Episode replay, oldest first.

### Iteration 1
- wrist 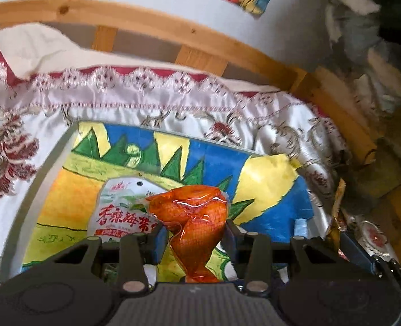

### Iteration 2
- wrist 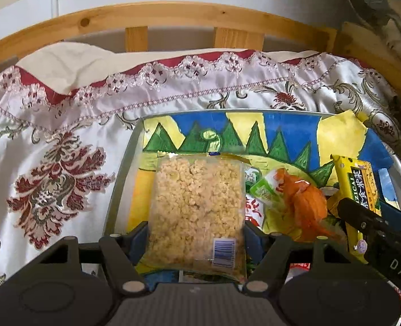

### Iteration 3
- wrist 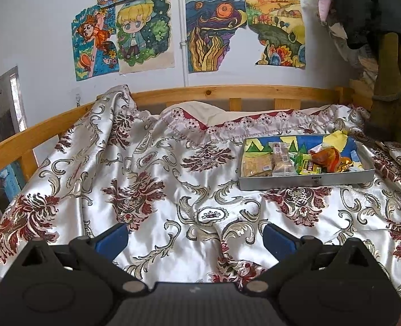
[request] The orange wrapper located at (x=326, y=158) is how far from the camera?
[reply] Approximately 18.1 in.
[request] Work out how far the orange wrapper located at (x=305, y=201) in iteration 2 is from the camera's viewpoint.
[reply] Approximately 6.0 in.
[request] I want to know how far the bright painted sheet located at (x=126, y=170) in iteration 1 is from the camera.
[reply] Approximately 10.7 in.
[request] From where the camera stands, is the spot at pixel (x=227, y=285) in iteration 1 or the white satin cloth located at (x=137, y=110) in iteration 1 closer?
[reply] The spot at pixel (x=227, y=285) in iteration 1.
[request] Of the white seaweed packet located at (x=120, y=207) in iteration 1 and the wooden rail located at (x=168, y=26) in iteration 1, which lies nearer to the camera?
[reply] The white seaweed packet.
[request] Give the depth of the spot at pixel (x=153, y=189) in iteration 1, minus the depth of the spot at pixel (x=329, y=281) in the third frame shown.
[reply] 7.7 in.
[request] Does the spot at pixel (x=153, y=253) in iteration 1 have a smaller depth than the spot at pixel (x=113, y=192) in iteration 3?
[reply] Yes.
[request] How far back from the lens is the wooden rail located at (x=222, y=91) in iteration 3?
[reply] Approximately 32.5 in.
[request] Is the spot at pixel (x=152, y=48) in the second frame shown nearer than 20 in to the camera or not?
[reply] Yes.
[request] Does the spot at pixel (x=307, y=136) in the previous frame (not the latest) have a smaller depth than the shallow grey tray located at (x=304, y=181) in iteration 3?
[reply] Yes.
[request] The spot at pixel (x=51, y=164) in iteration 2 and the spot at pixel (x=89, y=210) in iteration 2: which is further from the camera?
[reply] The spot at pixel (x=51, y=164) in iteration 2.
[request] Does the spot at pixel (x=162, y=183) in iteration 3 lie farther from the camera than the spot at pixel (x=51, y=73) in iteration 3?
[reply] No.
